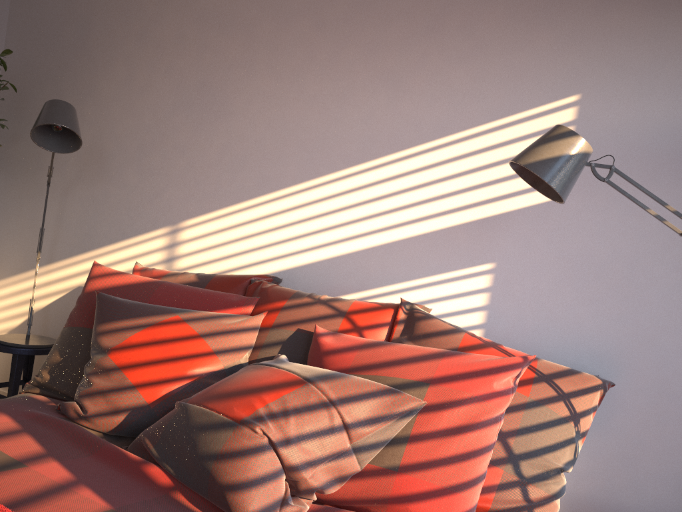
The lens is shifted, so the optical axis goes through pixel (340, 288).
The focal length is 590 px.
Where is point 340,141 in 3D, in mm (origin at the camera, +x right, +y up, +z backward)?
(-4, 634, -2537)

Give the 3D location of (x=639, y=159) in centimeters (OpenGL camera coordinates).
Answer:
(103, 45, -203)

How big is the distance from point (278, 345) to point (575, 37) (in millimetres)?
1549

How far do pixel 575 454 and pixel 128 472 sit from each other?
1313 millimetres

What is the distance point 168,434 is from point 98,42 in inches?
98.3

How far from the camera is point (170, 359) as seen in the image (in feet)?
6.30

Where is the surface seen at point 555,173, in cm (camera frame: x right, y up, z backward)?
(58, 31, -158)

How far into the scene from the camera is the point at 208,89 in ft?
9.36

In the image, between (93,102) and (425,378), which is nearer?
(425,378)

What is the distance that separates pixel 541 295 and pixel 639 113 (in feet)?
2.31

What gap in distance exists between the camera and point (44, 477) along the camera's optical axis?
1.38 metres

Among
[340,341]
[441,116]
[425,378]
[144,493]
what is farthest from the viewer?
[441,116]

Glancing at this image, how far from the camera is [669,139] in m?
2.00

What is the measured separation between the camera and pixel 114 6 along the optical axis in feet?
10.3

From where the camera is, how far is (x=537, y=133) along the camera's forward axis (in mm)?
2183

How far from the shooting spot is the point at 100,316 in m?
2.06

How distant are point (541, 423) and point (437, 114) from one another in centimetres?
125

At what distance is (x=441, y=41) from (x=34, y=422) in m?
1.99

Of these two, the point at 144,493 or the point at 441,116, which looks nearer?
the point at 144,493

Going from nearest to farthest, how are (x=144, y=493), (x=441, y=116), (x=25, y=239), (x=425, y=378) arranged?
(x=144, y=493), (x=425, y=378), (x=441, y=116), (x=25, y=239)

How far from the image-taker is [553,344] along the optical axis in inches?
84.2

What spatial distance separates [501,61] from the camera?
225 cm

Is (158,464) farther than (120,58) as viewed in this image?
No
